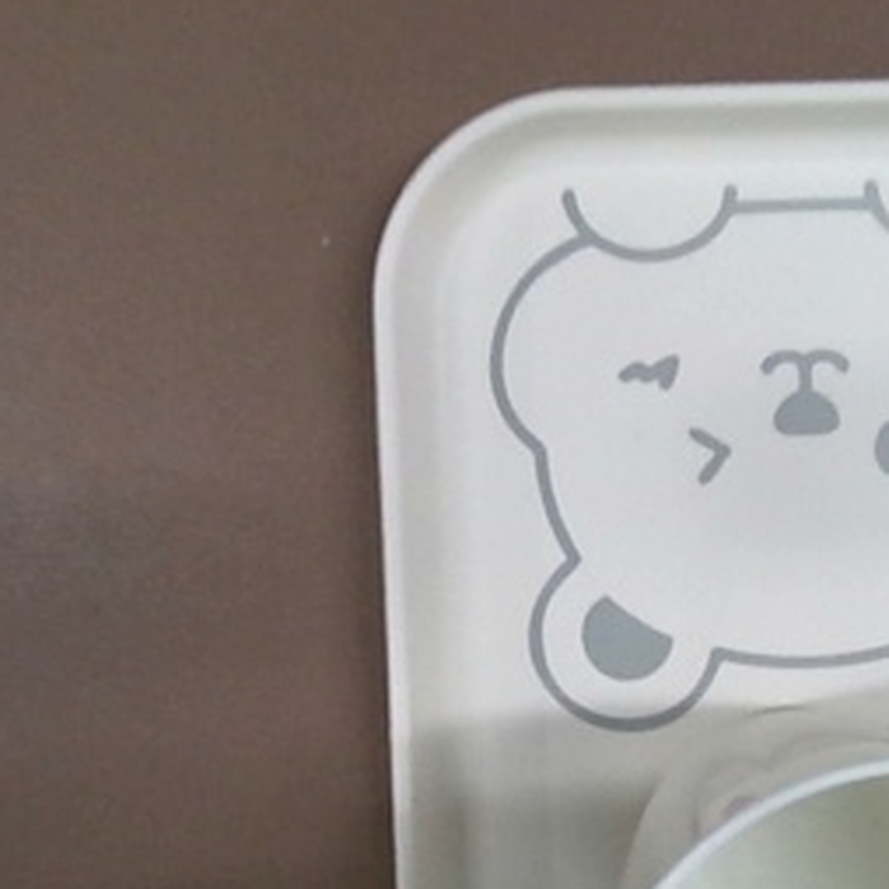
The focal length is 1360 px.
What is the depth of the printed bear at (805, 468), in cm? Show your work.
Actual span ≈ 7.7 cm
Edge pixels: (799, 202), (810, 664)
Span in pixels = √((810 − 799)² + (664 − 202)²) = 462 px
Depth = focal length × actual span / span in pixels = 1360 × 7.7 / 462 = 22.7 cm
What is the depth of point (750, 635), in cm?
22.9
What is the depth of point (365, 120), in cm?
22.8
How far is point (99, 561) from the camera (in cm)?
23.2
